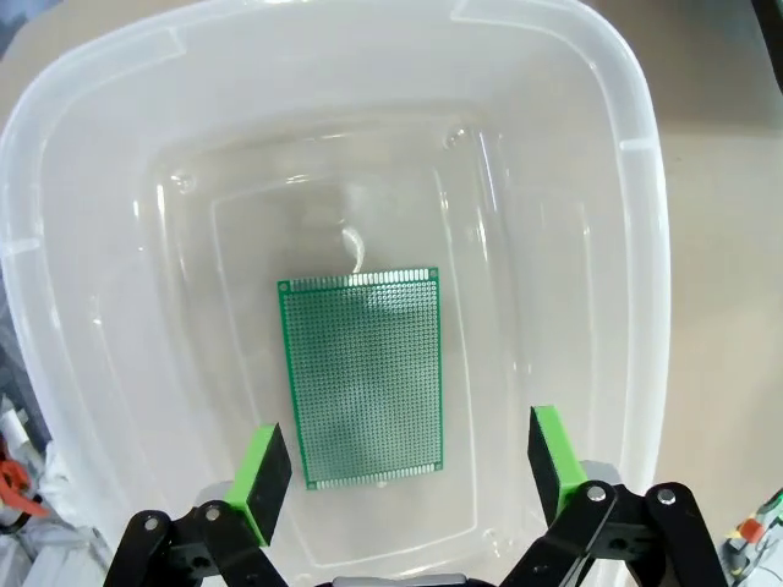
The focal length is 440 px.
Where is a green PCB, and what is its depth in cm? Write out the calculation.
Location: (360, 330)
Opposite edges: (290, 385), (440, 372)
Size in the image = sqrt((440 - 290)**2 + (385 - 372)**2) = 151 px
Physical size ~ 8.0 cm
Depth = focal length * physical size / size in the image = 440 * 8.0 / 151 = 23.3 cm
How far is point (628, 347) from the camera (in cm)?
15.9
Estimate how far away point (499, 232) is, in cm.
23.1
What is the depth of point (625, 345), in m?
0.160
